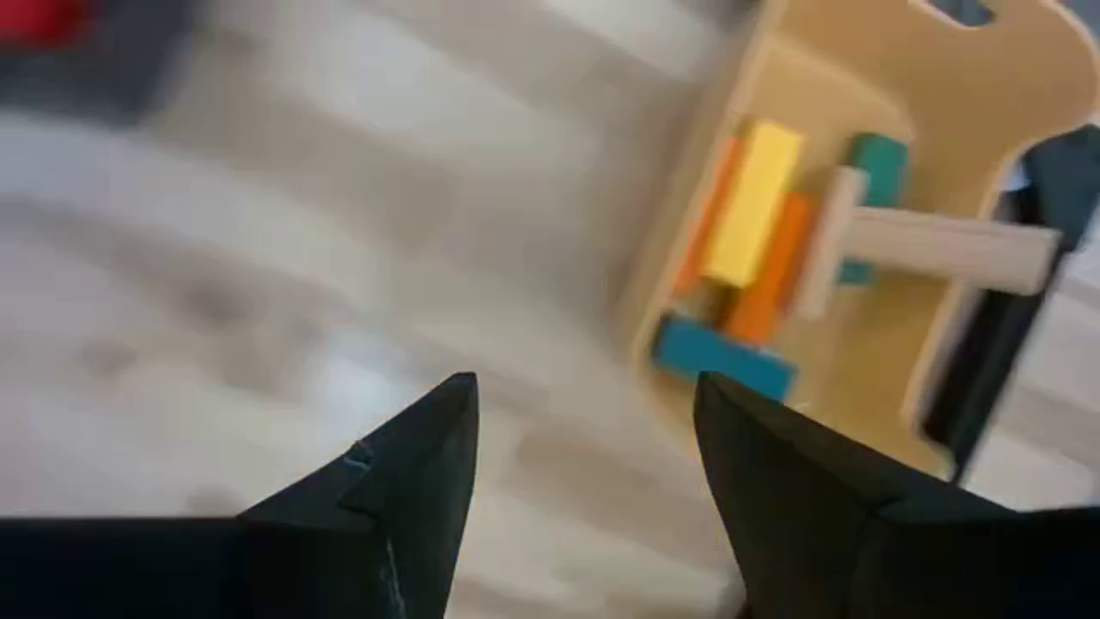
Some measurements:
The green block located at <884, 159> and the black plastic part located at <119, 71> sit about 13 inches from each other.
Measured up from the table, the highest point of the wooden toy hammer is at 3 inches.
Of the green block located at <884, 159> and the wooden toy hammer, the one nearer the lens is the wooden toy hammer.
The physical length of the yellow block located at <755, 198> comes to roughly 3 inches.
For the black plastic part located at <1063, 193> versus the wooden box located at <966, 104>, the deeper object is the black plastic part.
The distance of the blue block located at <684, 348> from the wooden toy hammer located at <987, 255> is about 5 inches.
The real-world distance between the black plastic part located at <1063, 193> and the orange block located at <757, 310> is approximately 7 inches.
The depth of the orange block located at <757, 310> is 10 inches.
